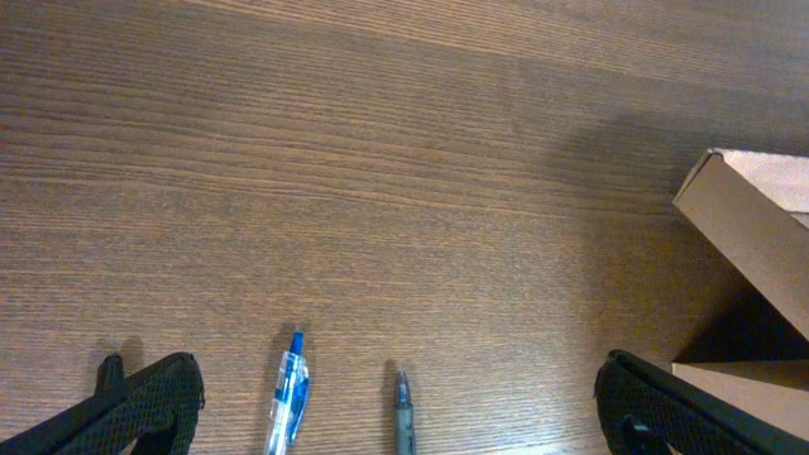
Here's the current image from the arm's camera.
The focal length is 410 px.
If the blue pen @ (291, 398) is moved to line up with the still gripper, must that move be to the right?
yep
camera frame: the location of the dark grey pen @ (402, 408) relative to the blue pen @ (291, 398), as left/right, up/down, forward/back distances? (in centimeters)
right by 5.5 cm / down by 1.1 cm / forward by 1.4 cm
